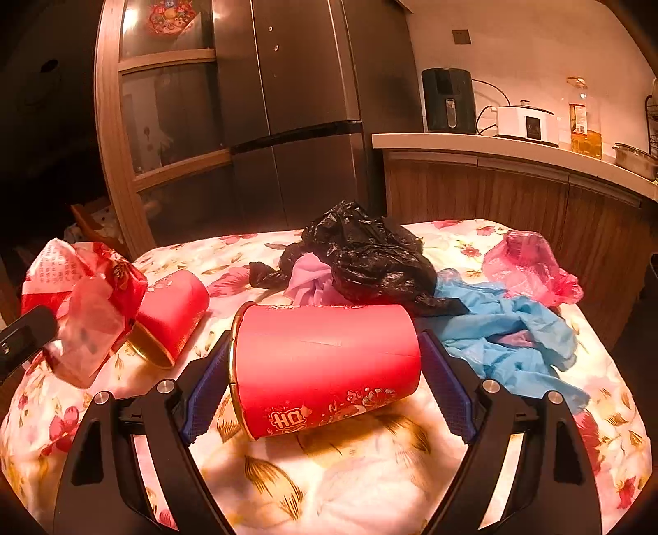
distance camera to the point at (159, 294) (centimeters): 19.4
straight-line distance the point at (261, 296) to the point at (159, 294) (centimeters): 10.9
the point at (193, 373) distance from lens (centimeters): 7.9
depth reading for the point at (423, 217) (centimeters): 81.1
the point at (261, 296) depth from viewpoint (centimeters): 26.7
